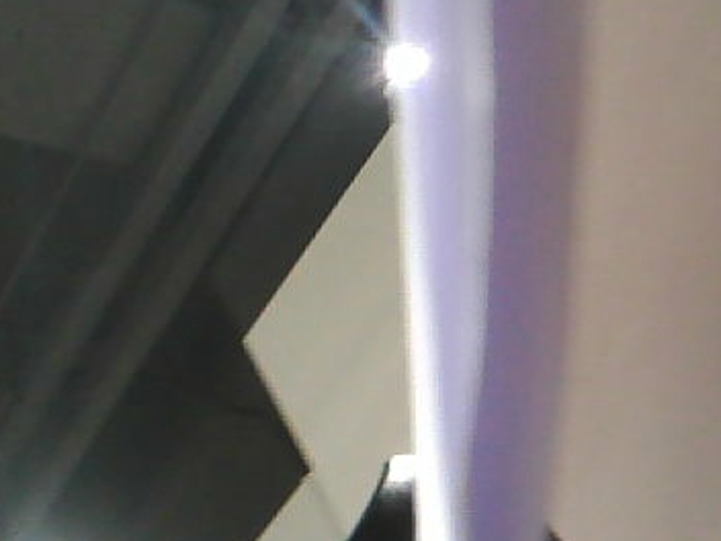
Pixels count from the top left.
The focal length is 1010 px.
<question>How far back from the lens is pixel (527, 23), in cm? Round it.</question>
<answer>28 cm.</answer>
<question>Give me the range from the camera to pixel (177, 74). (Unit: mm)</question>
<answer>About 2875 mm.</answer>
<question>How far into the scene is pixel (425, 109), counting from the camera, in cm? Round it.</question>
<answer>Estimated at 11 cm.</answer>
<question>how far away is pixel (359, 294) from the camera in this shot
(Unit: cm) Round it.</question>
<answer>Close to 96 cm.</answer>
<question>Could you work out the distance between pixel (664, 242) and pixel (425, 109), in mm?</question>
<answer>It comes to 616 mm.</answer>
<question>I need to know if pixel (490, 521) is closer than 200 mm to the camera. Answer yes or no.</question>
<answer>yes</answer>
